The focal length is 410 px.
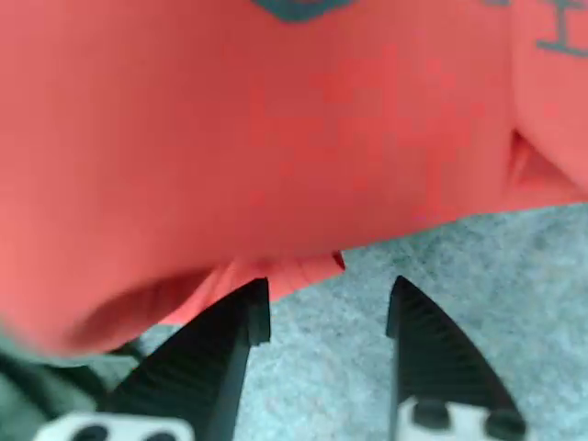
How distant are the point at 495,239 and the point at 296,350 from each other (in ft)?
0.266

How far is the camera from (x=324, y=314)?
152 mm

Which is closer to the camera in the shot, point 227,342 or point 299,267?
point 227,342

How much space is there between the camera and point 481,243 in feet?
0.464

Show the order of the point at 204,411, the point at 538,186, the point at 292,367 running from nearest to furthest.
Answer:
the point at 204,411 < the point at 538,186 < the point at 292,367

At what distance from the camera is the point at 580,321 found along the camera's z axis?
0.145 meters

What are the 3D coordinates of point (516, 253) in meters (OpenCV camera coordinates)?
(0.076, 0.011, 0.141)

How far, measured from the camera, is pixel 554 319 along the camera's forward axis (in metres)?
0.145

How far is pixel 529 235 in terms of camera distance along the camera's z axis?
0.139 m

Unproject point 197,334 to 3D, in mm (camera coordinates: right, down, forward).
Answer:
(-24, 28, 104)

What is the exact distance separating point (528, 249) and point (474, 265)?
0.060 feet

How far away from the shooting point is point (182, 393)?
85mm

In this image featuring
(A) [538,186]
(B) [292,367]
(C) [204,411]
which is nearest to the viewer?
(C) [204,411]

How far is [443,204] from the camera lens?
0.139m

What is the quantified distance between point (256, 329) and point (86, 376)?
0.078 meters

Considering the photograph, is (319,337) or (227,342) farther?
(319,337)

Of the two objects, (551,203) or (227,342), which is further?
(551,203)

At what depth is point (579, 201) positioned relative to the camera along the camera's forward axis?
135mm

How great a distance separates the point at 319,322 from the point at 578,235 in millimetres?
92

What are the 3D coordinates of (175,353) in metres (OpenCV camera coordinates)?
(-0.027, 0.031, 0.097)

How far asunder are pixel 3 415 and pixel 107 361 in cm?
3.5

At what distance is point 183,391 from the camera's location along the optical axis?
0.282 ft

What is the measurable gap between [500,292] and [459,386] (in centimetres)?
7.1
